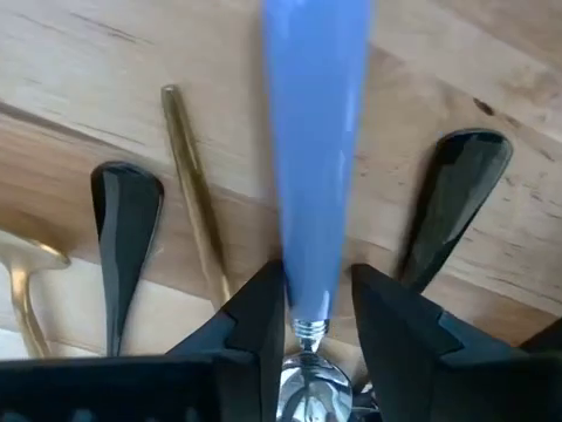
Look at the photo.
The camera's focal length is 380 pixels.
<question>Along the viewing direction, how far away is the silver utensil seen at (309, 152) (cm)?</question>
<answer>7.8</answer>
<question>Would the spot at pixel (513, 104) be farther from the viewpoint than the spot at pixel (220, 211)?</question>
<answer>no</answer>
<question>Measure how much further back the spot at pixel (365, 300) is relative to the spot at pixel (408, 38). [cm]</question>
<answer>2.0</answer>
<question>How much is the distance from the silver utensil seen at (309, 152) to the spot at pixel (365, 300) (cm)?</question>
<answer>3.9</answer>
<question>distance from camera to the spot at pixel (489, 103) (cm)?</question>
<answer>7.6</answer>
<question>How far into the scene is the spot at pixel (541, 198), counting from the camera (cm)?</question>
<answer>8.9</answer>
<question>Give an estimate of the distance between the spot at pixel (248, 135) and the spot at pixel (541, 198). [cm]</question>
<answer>7.2</answer>
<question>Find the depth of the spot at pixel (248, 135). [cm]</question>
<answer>8.5</answer>
